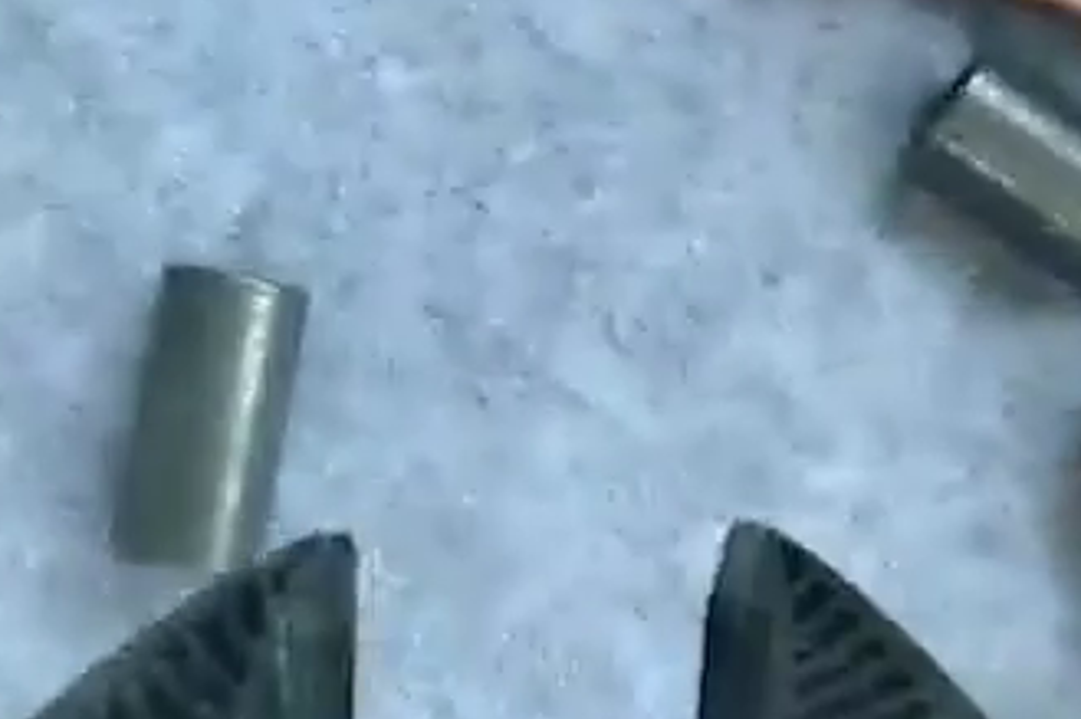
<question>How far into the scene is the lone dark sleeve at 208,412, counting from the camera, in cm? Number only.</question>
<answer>17.7</answer>
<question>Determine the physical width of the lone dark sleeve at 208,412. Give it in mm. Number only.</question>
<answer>18</answer>
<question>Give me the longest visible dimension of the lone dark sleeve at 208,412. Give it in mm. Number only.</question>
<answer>36</answer>
